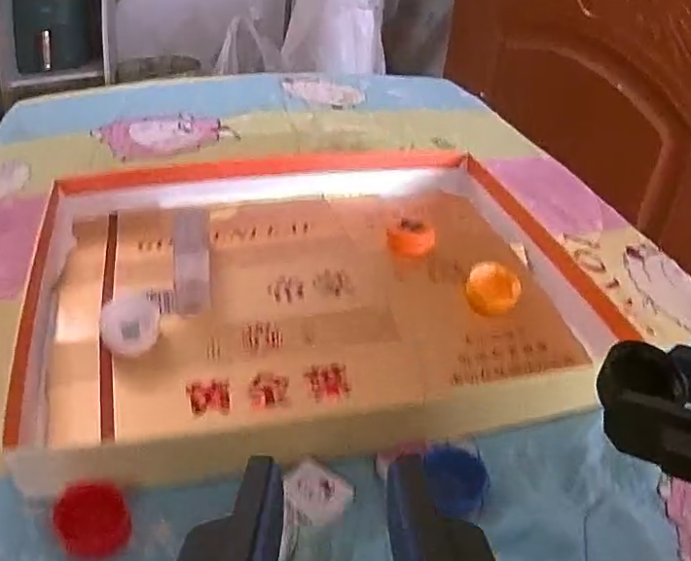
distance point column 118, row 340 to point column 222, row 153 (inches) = 9.9
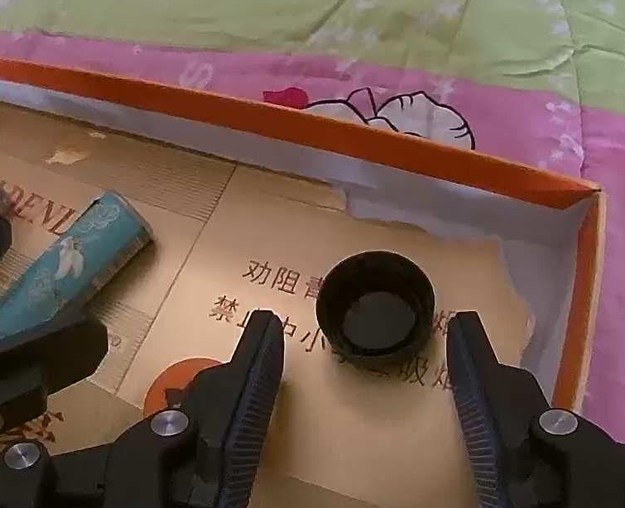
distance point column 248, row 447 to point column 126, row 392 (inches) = 2.5
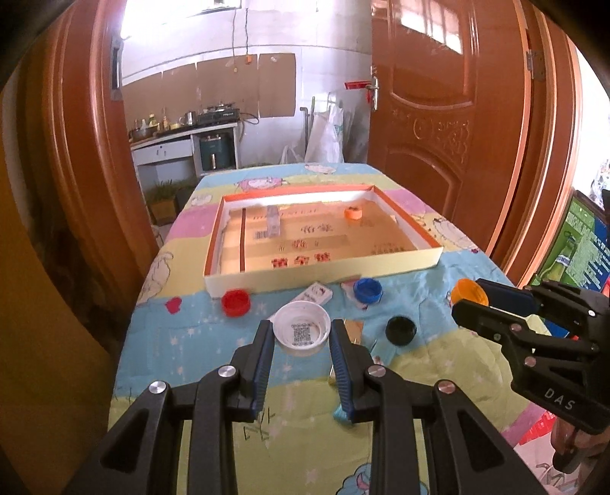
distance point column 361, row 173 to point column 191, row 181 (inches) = 65.8
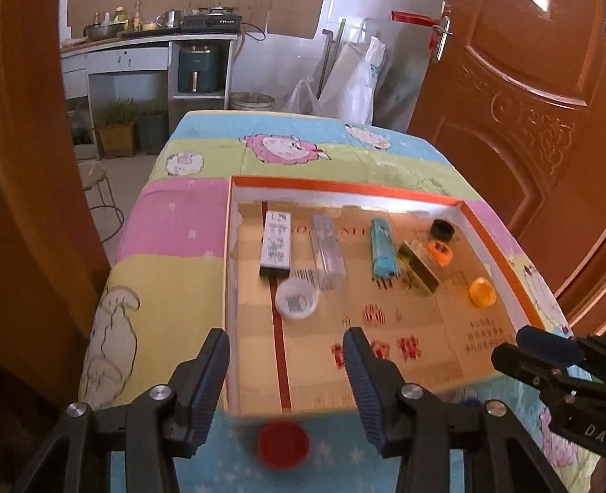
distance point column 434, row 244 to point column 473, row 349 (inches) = 4.6
